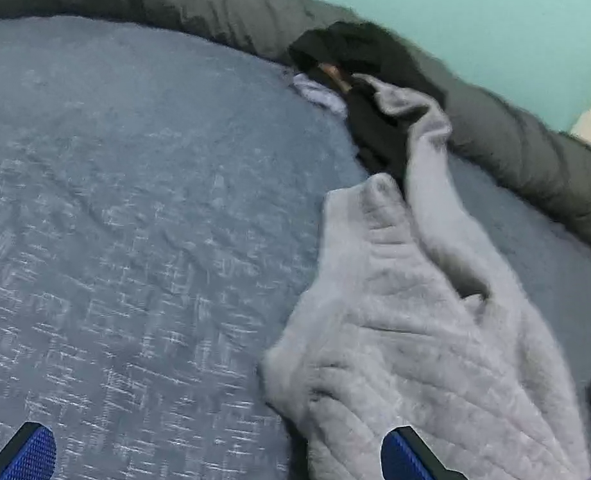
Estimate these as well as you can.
9 cm: is the point at (160,328) farther than that from the camera? Return a boolean.
=> True
200 cm: is the point at (480,58) farther than that from the camera? Return a boolean.
=> False
30 cm: is the point at (99,8) farther than that from the camera? Return a boolean.
=> True
63 cm: is the point at (532,122) farther than that from the camera? Return a boolean.
=> True
